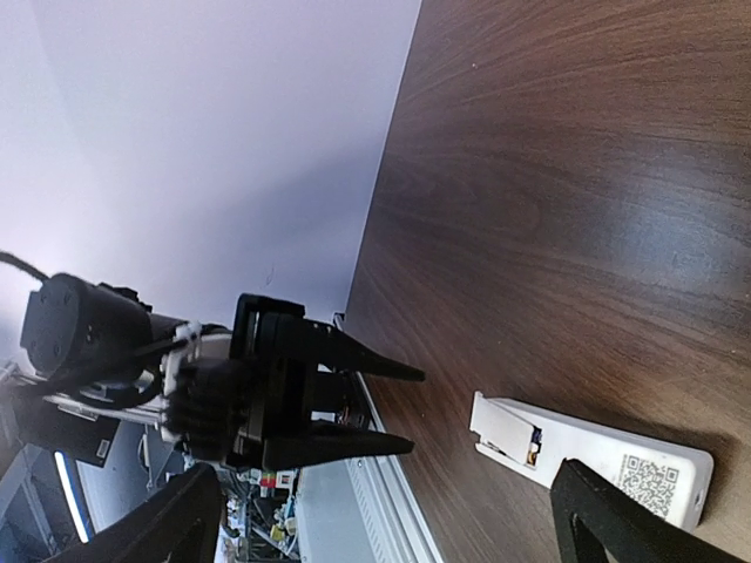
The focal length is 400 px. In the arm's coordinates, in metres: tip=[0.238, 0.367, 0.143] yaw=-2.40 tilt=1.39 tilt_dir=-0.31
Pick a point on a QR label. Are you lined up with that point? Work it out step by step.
QR label: at (648, 481)
Going straight down, the gripper lands at: (643, 467)
Offset right in the image ~ 0.001 m
Offset up in the image ~ -0.006 m
Image right, in the arm's axes = (cos(yaw), sin(yaw)) = (cos(-2.40), sin(-2.40)) = (-0.737, -0.675)
Image up, in the arm's axes = (-sin(yaw), cos(yaw)) = (0.675, -0.737)
Move = offset right * image right + offset up * image up = 0.001 * (-0.737, -0.675) + (-0.006) * (0.675, -0.737) = (-0.005, 0.004) m
Target = tip + move = (0.238, 0.367) + (-0.005, 0.004) = (0.233, 0.371) m
Length of the move = sqrt((-0.005)**2 + 0.004**2) = 0.006 m
Lined up (within 0.02 m)? 0.006 < 0.02, so yes
